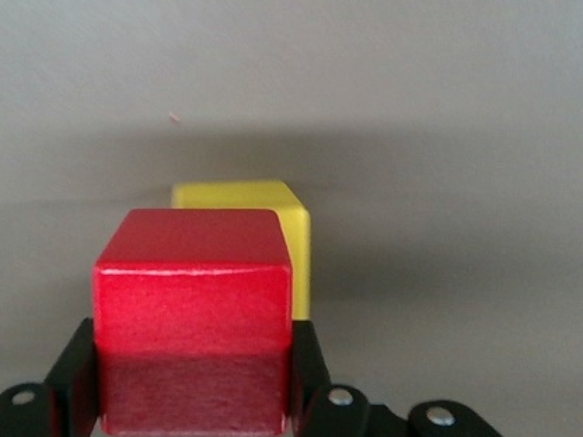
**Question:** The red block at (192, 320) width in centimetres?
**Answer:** about 5.0 centimeters

